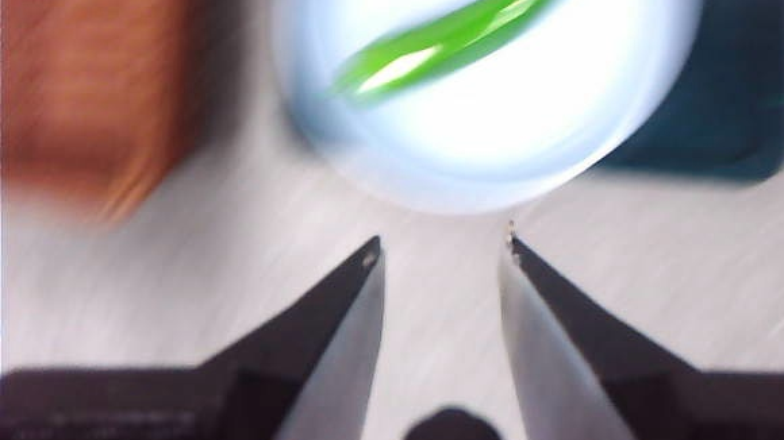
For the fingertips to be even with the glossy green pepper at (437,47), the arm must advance 17.6 cm.
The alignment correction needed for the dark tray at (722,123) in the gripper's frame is 12.4 cm right and 2.1 cm down.
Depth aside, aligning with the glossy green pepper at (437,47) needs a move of 0.2 cm left and 0.5 cm up.
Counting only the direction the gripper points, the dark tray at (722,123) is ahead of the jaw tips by 13.8 cm.
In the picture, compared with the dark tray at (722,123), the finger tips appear lower.
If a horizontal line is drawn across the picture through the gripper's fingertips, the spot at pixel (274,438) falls below it.
